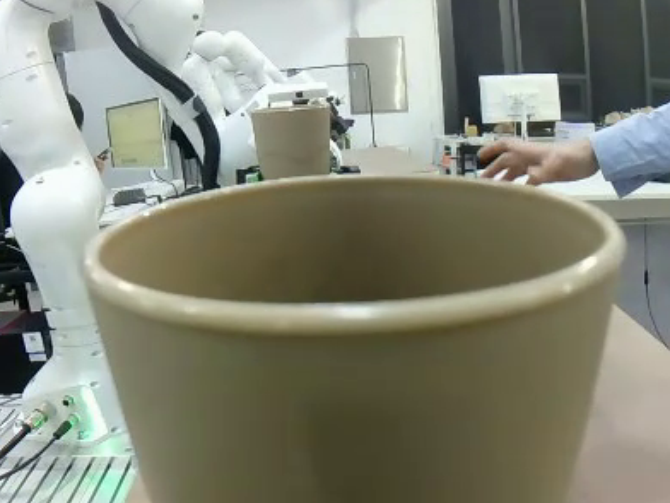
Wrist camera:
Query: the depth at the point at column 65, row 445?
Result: 79.6 centimeters
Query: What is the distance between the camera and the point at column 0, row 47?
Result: 69.2 centimeters
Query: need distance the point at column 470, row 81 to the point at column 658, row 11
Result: 240.7 centimeters
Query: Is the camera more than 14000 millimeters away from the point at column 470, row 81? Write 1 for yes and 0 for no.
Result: 0
